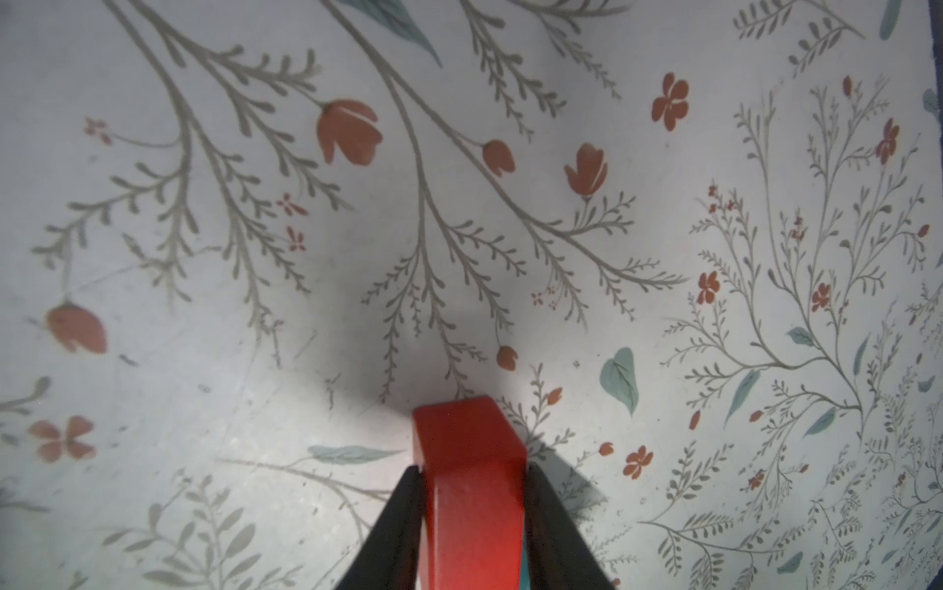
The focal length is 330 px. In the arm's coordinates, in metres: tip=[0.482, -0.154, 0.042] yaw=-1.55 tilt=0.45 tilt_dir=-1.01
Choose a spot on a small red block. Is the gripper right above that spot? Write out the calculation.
Small red block: at (469, 451)
Spot straight below the gripper: (471, 481)
Gap right in the image: about -0.002 m
Gap up in the image: about 0.012 m
Image right, in the arm's axes = (cos(yaw), sin(yaw)) = (cos(-1.55), sin(-1.55)) = (0.021, -1.000)
Image up, in the arm's axes = (-sin(yaw), cos(yaw)) = (1.000, 0.021)
Move = gap right * image right + gap up * image up = -0.002 * (0.021, -1.000) + 0.012 * (1.000, 0.021) = (0.012, 0.002) m
New position = tip + move = (0.482, -0.154) + (0.012, 0.002) = (0.494, -0.152) m
Length of the move = sqrt(0.012^2 + 0.002^2) = 0.012 m
Lined up (within 0.02 m)? 0.012 < 0.02, so yes
